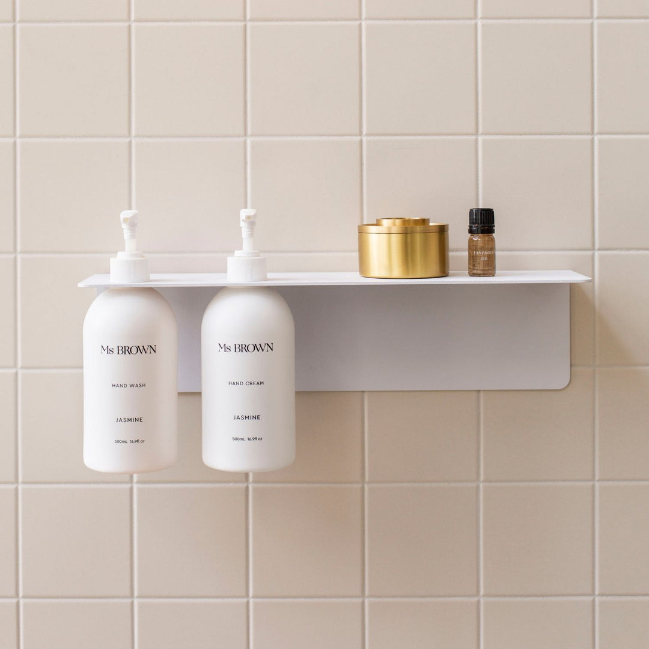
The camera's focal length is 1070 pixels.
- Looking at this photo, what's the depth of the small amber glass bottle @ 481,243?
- Somewhere near 91.2 cm.
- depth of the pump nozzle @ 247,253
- About 89.0 cm.
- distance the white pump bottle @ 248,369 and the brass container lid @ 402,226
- About 17.4 cm apart.
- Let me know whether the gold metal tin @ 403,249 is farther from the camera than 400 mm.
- Yes.
